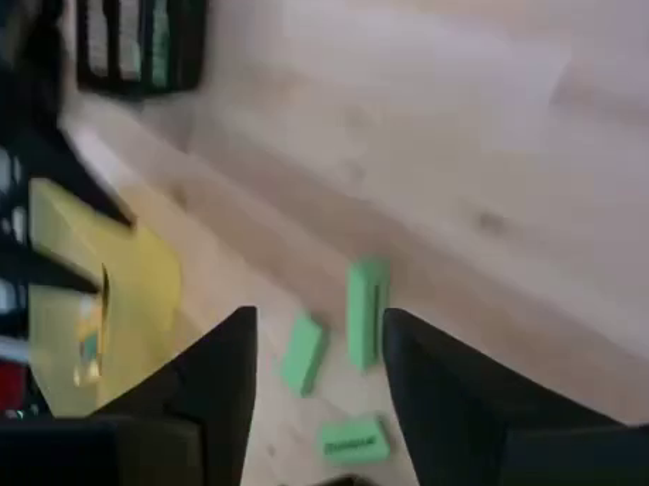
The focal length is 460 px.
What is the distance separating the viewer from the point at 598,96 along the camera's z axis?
17.7 centimetres

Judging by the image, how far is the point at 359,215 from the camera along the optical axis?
254 millimetres

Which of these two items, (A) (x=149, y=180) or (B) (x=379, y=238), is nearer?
(B) (x=379, y=238)

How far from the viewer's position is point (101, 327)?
17.60 inches

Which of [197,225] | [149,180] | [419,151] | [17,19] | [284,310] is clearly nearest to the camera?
[17,19]

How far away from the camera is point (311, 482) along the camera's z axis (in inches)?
12.25

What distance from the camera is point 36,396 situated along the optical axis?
719 millimetres

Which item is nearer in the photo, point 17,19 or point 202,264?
point 17,19

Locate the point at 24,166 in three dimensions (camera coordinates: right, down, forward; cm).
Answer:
(-12.2, -3.1, 17.4)

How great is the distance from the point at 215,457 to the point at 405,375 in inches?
1.63

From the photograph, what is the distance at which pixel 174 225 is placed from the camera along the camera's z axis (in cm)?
38.2

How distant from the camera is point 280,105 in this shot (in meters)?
0.28

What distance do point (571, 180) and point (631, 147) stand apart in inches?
0.83

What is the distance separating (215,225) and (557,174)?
0.764 ft

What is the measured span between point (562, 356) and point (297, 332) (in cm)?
14.6

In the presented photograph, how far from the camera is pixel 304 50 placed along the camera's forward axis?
0.861ft

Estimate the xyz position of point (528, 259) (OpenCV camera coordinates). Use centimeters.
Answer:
(8.4, 0.7, 20.1)

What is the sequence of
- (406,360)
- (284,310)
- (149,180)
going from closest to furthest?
(406,360)
(284,310)
(149,180)

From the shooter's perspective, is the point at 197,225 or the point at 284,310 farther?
the point at 197,225

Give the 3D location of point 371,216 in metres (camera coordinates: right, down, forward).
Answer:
(0.024, -0.014, 0.250)

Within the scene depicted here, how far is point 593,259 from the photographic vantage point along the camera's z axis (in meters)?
0.19

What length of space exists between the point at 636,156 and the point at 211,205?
26.1 cm

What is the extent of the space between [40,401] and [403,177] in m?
0.77
